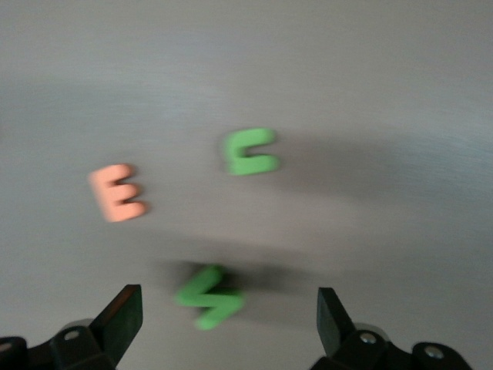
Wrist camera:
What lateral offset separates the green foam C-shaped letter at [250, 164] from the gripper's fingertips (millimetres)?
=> 11mm right.
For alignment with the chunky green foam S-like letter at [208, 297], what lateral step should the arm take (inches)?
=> 0.5in left.
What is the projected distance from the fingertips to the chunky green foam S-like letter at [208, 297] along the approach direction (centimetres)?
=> 0.9cm.
